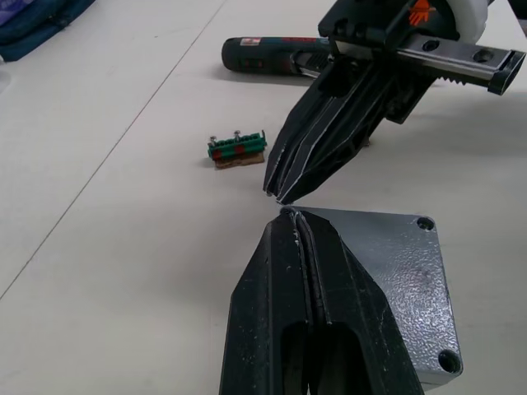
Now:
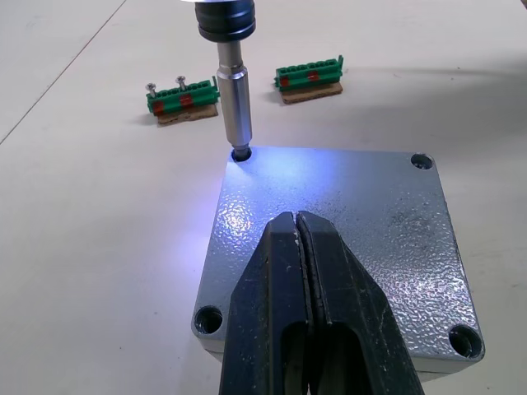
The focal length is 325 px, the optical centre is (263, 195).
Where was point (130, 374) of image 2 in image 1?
[194, 371]
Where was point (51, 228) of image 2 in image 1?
[132, 251]
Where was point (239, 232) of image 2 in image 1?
hidden
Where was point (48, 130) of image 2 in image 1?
[127, 168]
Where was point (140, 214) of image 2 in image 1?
[201, 244]
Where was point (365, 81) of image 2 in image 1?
[392, 136]
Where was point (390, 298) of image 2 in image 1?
hidden
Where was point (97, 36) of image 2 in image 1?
[164, 85]
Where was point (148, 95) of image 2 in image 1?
[209, 144]
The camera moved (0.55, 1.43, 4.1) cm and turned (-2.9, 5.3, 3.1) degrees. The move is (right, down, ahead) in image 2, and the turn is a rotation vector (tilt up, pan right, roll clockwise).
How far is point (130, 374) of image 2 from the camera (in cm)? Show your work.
Same point in image 1: (194, 371)
Lens distortion: small
With the camera's turn undone = (194, 371) rotated by (2.9, -5.3, -3.1) degrees = (173, 358)
Shift in x = 173 − 130 = 43 px
Pixels from centre = 173 − 263 = -90 px
Depth = (focal length × move right − pixels from centre × move ahead) ÷ shift = (325 × 0.55 − (-90) × 4.1) ÷ 43 = (178.75 − (-369)) ÷ 43 = 547.75 ÷ 43 = 12.7 cm
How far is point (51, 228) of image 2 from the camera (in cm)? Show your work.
Same point in image 1: (132, 251)
Lens distortion: small
With the camera's turn undone = (132, 251) rotated by (2.9, -5.3, -3.1) degrees = (100, 244)
Shift in x = 100 − 51 = 49 px
Pixels from centre = 100 − 263 = -163 px
Depth = (focal length × move right − pixels from centre × move ahead) ÷ shift = (325 × 0.55 − (-163) × 4.1) ÷ 49 = (178.75 − (-668.3)) ÷ 49 = 847.05 ÷ 49 = 17.3 cm
